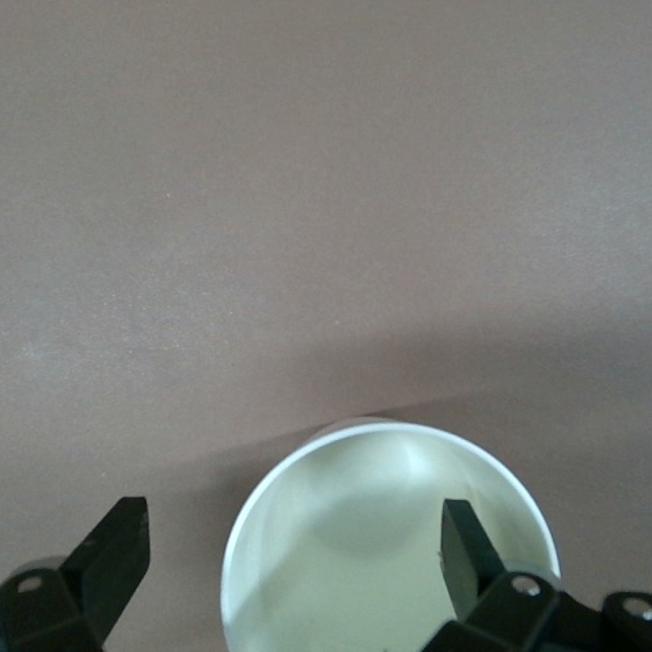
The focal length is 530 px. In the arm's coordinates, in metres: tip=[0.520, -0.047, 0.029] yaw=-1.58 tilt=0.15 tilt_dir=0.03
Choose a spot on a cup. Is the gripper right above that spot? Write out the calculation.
Cup: pixel (333, 563)
Going straight down, the gripper lands at: (299, 508)
Error right in the image ≈ 0.012 m
Error up in the image ≈ -0.020 m
Image right, in the arm's axes = (cos(yaw), sin(yaw)) = (cos(-1.58), sin(-1.58)) = (-0.009, -1.000)
Image up, in the arm's axes = (-sin(yaw), cos(yaw)) = (1.000, -0.009)
Move = error right × image right + error up × image up = 0.012 × (-0.009, -1.000) + (-0.020) × (1.000, -0.009) = (-0.020, -0.012) m
Target = tip + move = (0.520, -0.047) + (-0.020, -0.012) = (0.500, -0.059) m
Length of the move = √((-0.020)² + (-0.012)²) = 0.023 m
Lined up (within 0.02 m)? 0.023 ≥ 0.02, so no
